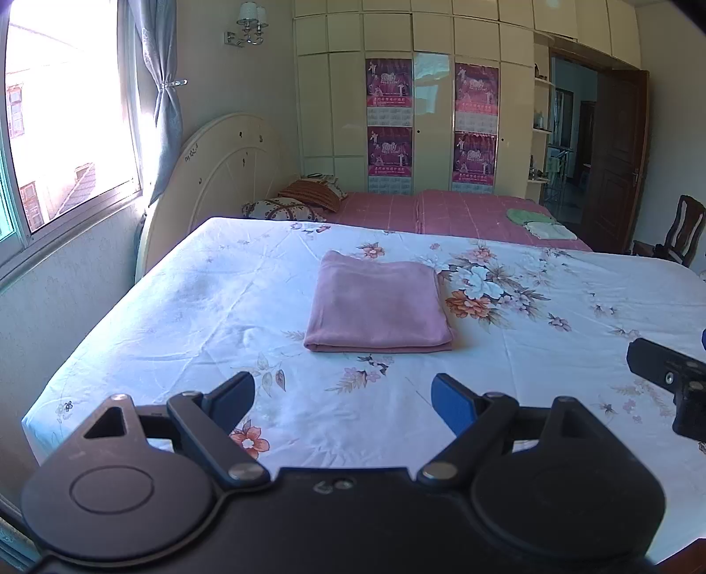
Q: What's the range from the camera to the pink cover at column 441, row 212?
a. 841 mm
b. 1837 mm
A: b
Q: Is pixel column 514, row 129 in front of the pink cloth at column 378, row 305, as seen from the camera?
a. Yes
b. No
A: b
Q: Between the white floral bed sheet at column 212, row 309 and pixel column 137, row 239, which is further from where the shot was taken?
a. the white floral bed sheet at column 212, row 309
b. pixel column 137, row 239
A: b
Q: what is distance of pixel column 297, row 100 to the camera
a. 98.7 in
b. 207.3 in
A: a
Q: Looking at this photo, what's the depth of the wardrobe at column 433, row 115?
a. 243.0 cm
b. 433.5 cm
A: a
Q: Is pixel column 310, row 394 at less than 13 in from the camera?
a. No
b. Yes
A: a
